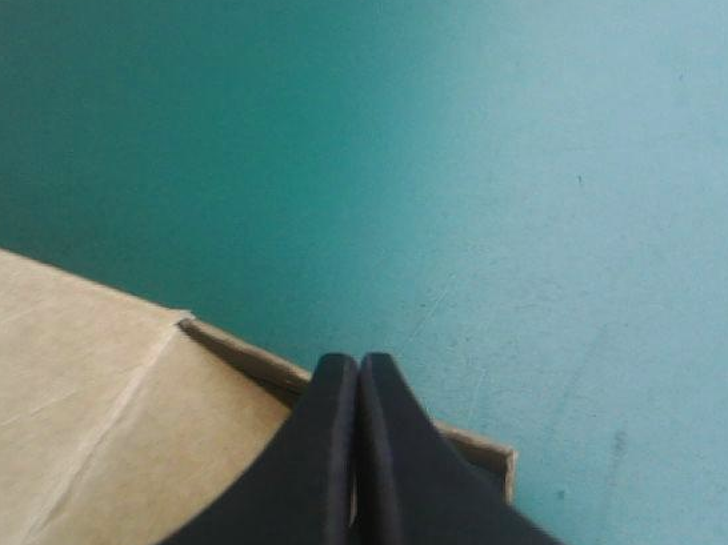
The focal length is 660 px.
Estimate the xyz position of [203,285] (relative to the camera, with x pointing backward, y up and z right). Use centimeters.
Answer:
(-40.9, -0.8, -10.0)

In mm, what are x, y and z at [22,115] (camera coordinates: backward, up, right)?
(-485, 118, -256)

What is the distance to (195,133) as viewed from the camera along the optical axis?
448 millimetres

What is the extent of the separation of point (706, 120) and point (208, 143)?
0.31 meters

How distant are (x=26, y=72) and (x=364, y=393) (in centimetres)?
50.5

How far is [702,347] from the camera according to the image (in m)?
0.34

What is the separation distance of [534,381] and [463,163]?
0.14m

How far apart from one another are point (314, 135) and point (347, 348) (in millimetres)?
146

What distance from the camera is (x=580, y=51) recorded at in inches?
16.19

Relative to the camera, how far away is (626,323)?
1.156ft

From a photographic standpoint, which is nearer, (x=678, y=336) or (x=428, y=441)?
(x=428, y=441)

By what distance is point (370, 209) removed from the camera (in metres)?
0.40

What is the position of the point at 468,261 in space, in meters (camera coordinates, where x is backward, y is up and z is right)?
(-0.380, 0.006, 0.060)

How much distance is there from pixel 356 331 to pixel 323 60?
7.67 inches

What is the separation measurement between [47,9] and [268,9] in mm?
191

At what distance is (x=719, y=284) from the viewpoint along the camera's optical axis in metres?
0.35

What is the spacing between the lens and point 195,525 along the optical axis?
70 mm

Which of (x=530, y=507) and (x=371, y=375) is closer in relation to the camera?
(x=371, y=375)

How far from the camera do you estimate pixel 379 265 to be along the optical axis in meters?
0.39

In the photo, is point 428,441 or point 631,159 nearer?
point 428,441

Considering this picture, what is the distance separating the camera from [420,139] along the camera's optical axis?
41.3 centimetres
